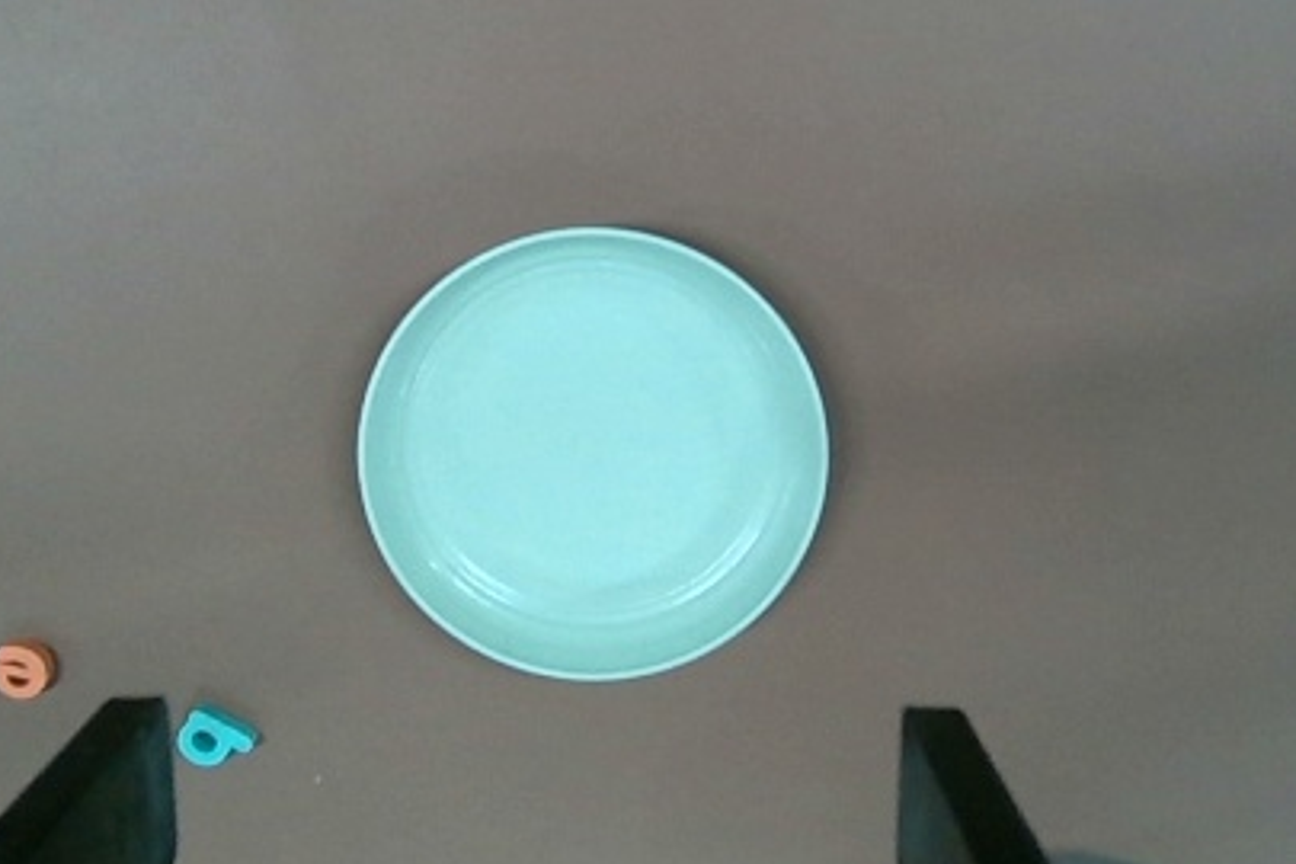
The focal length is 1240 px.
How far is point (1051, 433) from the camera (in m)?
0.54
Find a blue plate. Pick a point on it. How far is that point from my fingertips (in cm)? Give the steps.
Where the fingertips would meet: at (547, 734), depth ≈ 16.4 cm
Blue plate: at (596, 424), depth ≈ 54.1 cm
Ahead = object depth - fingertip depth = 54.1 - 16.4 = 37.7 cm
Right of the fingertips ≈ -0.3 cm
Down from the fingertips ≈ 0.1 cm
Distance = √(ahead² + right² + down²) = √(37.7² + (-0.3)² + 0.1²) = 37.7 cm
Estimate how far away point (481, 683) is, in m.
0.56
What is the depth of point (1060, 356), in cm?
53.8
